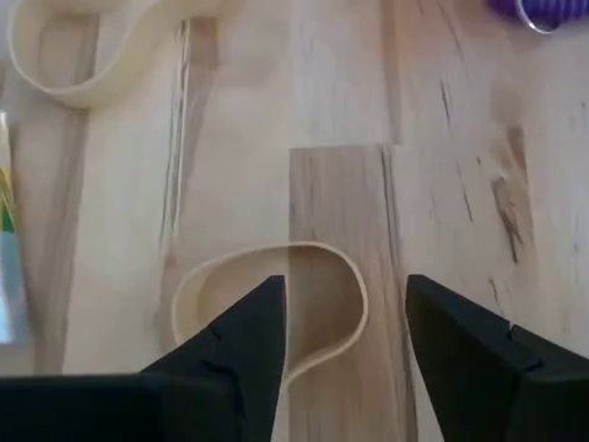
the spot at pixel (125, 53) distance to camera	0.171 m
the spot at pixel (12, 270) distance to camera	0.158 m
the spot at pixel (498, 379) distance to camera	0.062 m
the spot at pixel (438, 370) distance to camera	0.084 m
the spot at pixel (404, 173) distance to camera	0.147 m
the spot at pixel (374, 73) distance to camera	0.157 m
